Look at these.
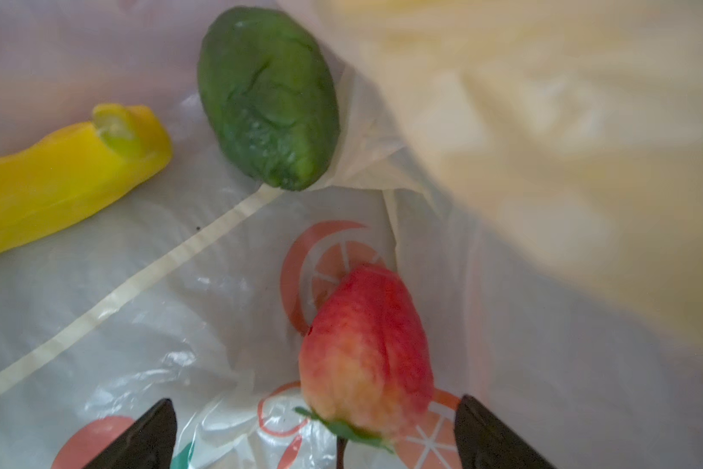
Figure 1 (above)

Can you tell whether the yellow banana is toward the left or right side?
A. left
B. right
A. left
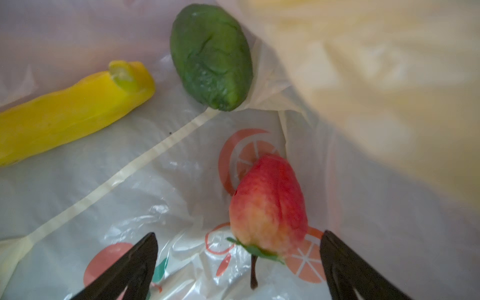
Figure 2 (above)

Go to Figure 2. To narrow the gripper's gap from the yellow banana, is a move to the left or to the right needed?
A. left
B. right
A. left
